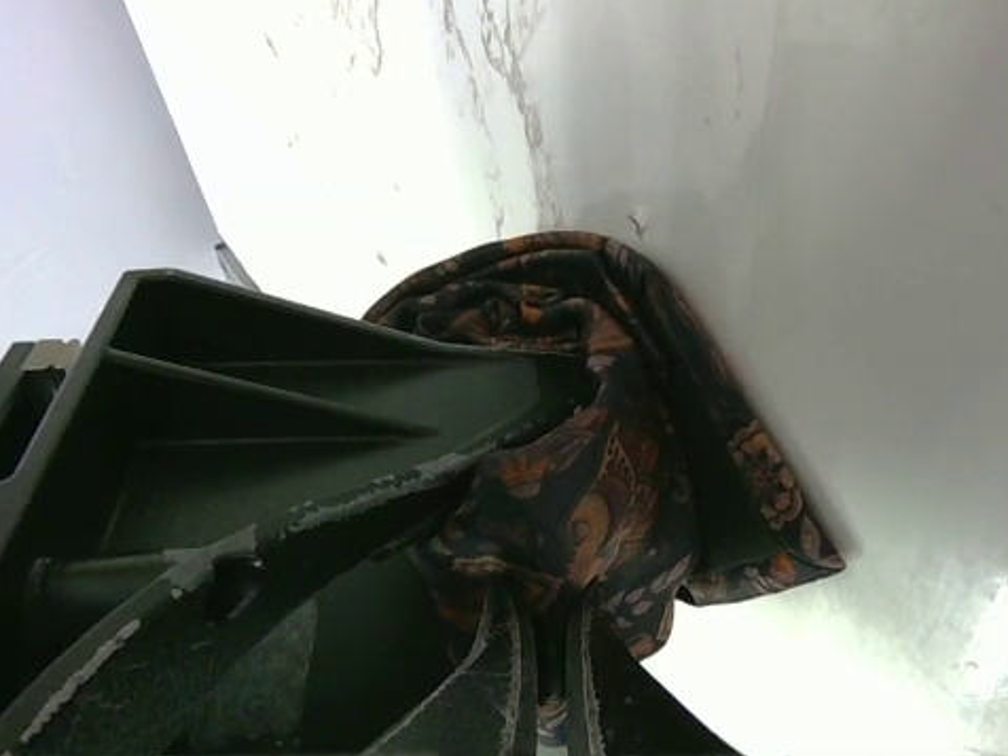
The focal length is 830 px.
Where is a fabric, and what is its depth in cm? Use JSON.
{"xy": [585, 509], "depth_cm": 12.8}
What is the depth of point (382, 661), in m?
0.159
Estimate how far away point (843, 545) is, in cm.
12.7
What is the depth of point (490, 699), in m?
0.091
